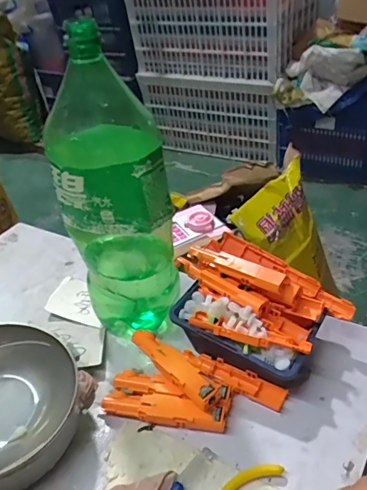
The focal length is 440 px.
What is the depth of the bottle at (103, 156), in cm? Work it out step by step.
Edges: (72, 20), (153, 332)
Physical size ≈ 32.4 cm
Size in the image = √((153 − 72)² + (332 − 20)²) = 322 px
Depth = focal length × physical size / size in the image = 440 × 32.4 / 322 = 44.3 cm
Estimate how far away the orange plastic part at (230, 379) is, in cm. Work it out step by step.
Edges: (183, 353), (285, 400)
Physical size ≈ 11.7 cm
Size in the image = √((285 − 183)² + (400 − 353)²) = 112 px
Depth = focal length × physical size / size in the image = 440 × 11.7 / 112 = 46.0 cm
